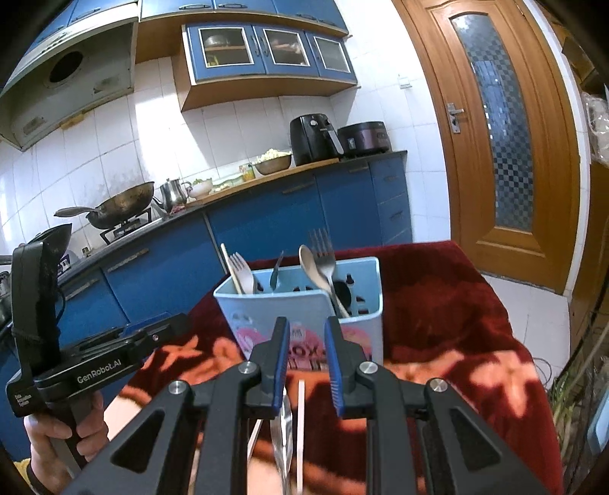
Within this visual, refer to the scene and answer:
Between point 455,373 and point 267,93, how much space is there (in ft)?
4.882

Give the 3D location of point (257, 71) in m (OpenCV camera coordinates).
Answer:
(-0.226, -0.915, 0.806)

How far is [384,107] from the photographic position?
119.1 cm

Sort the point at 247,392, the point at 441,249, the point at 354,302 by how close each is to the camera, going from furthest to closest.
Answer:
1. the point at 441,249
2. the point at 354,302
3. the point at 247,392

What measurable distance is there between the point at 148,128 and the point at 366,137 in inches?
47.06

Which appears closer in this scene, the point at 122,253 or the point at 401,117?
the point at 122,253

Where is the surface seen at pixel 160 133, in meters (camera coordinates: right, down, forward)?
(-0.729, -0.660, 0.874)

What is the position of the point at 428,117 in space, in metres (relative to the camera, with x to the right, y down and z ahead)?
(0.715, -0.856, 1.019)

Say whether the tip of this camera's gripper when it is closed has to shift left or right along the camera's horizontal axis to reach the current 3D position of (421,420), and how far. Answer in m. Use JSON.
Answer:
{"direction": "right", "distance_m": 0.037}

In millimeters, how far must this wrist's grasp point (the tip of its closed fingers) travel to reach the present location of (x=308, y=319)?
102

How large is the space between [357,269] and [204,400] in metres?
0.220

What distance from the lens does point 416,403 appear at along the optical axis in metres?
0.061

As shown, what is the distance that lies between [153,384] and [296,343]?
24.8cm

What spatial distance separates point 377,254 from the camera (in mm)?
488

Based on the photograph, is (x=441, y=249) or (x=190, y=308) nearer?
(x=441, y=249)

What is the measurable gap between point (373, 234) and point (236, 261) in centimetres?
103.0

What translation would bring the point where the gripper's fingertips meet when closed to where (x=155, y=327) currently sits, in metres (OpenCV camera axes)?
(-0.118, 0.013, 0.021)

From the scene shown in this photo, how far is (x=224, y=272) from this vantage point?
0.750 meters

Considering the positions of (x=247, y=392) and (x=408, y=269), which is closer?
(x=247, y=392)

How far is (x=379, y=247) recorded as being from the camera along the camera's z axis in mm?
516

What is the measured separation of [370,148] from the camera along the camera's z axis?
120.3 centimetres

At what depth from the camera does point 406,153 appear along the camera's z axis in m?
1.259

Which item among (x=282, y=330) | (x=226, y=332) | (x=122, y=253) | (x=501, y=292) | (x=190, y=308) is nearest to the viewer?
(x=282, y=330)

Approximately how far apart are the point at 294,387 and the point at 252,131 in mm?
1342

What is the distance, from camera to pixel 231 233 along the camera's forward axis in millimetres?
741

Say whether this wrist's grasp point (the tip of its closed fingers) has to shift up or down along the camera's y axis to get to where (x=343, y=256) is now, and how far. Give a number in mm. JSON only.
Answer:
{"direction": "up", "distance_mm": 53}

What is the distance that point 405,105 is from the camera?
1.080m
